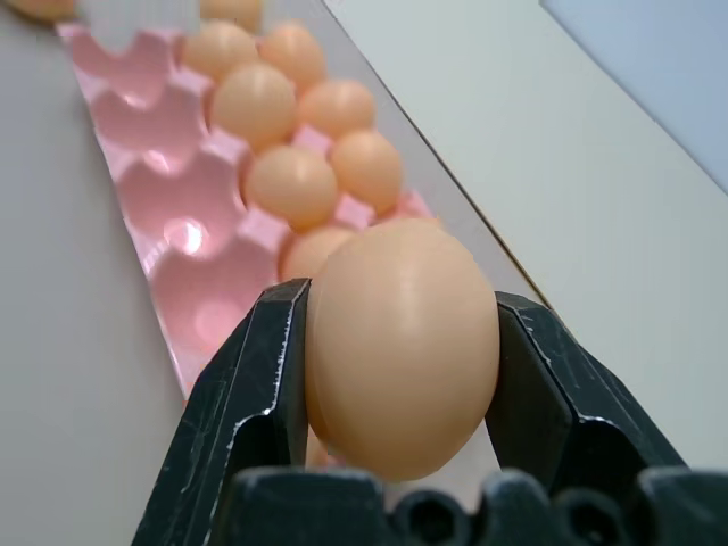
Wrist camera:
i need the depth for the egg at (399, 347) ~7.5 cm
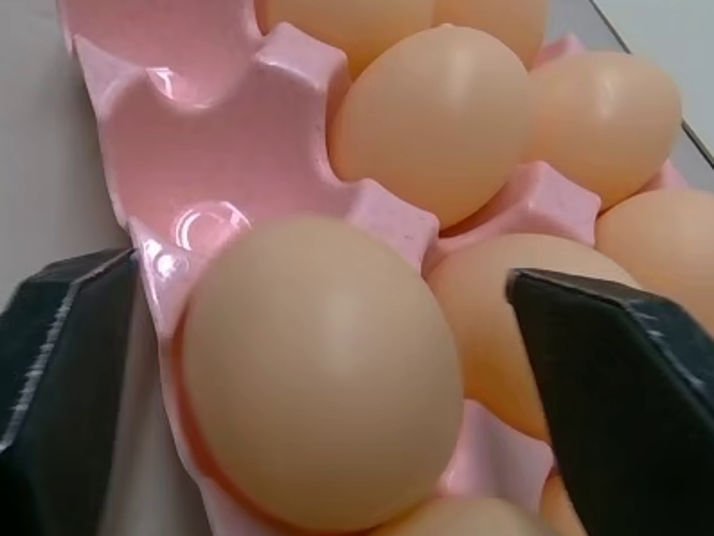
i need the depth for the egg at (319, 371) ~9.7 cm
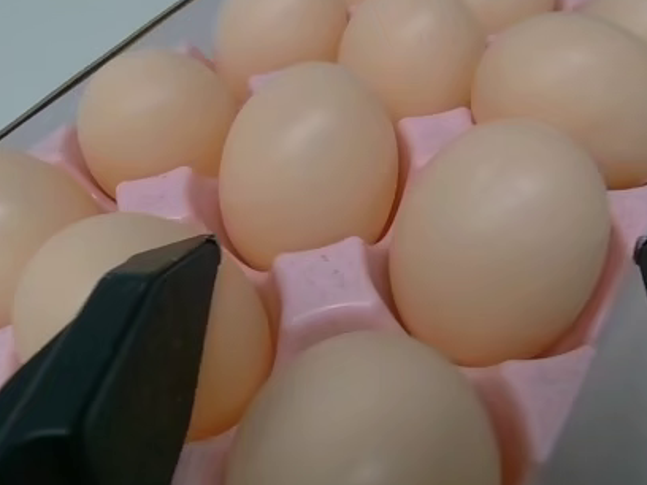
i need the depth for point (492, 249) ~10.0 cm
